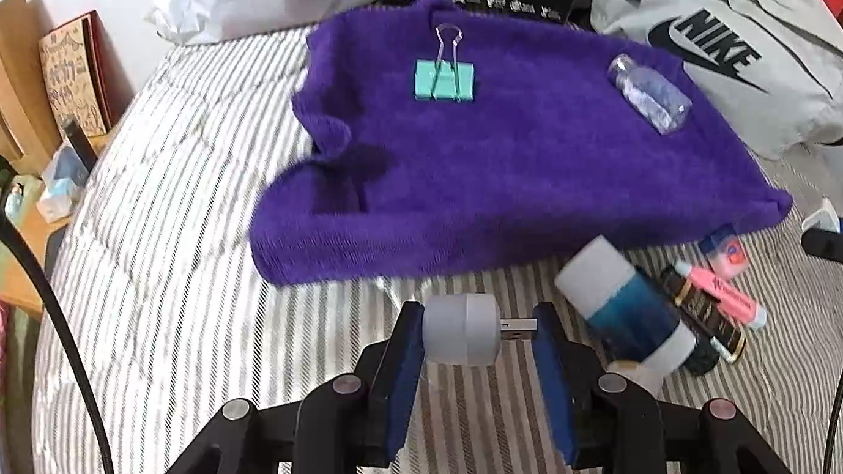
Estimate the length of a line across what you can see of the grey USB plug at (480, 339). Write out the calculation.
Actual size ≈ 2.2 cm
Edge pixels: (480, 293), (480, 366)
Apparent size = 366 − 293 = 73 px
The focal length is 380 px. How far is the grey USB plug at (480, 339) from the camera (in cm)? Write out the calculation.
Distance from the camera = focal length × actual size ÷ apparent size = 380 × 2.2 ÷ 73 = 11.5 cm
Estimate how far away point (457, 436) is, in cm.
14.3
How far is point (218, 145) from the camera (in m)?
0.206
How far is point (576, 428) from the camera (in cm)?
6.7
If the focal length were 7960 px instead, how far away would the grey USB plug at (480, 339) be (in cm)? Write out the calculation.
Distance from the camera = focal length × actual size ÷ apparent size = 7960 × 2.2 ÷ 73 = 239.9 cm
